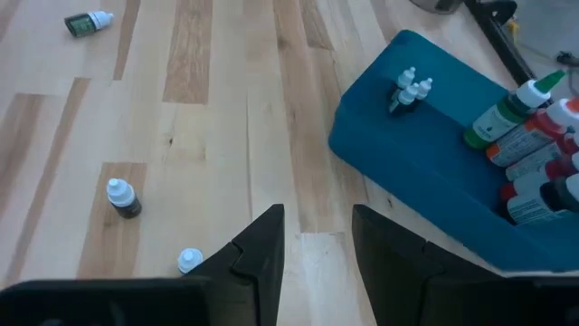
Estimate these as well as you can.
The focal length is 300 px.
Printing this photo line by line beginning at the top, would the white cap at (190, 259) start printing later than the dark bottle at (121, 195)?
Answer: yes
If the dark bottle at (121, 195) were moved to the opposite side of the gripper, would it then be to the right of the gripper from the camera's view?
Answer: yes
